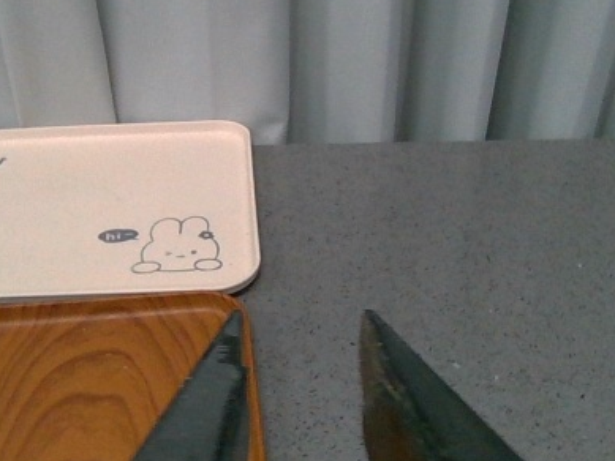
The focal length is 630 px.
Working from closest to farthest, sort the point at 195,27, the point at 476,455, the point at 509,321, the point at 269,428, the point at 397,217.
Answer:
the point at 476,455, the point at 269,428, the point at 509,321, the point at 397,217, the point at 195,27

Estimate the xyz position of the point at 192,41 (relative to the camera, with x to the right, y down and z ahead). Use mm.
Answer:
(-111, -182, 587)

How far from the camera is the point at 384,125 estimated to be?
25.95 inches

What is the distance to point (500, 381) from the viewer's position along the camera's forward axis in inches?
15.80

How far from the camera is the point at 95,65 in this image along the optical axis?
589 millimetres

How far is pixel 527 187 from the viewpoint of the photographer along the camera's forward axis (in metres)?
0.585

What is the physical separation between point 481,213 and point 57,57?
415 millimetres

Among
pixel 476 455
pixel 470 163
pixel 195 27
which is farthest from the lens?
pixel 470 163

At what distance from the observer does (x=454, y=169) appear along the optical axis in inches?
23.83

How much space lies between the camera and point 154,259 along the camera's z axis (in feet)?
1.573

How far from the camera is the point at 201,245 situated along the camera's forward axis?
1.626 feet

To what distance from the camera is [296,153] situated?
2.041 ft

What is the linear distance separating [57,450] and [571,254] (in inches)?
15.33

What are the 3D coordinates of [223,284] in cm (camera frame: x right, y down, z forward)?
(-5.9, 3.8, 44.1)

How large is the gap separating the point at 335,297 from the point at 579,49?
378mm

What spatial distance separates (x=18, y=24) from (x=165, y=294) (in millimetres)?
313

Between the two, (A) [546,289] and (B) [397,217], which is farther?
(B) [397,217]

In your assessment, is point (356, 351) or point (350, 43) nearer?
point (356, 351)

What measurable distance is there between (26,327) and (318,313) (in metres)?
0.199

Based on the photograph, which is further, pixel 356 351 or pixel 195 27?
pixel 195 27

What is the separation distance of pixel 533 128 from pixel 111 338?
1.640ft

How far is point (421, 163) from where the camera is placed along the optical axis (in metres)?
0.615

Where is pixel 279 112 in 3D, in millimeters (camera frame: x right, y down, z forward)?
(-30, -121, 642)
